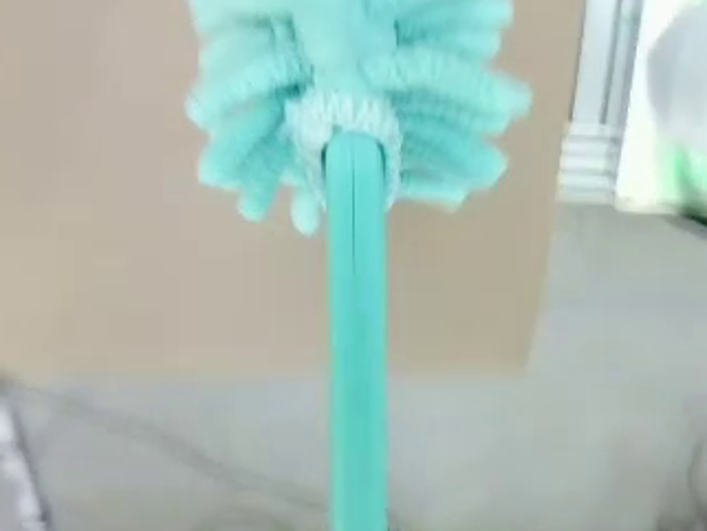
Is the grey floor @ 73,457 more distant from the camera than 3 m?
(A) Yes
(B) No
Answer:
(B)
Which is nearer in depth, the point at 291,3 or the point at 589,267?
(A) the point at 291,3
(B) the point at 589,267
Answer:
(A)
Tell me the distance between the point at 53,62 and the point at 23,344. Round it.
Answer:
0.2 m.
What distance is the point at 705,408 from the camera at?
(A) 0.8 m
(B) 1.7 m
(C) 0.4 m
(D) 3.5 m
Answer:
(B)
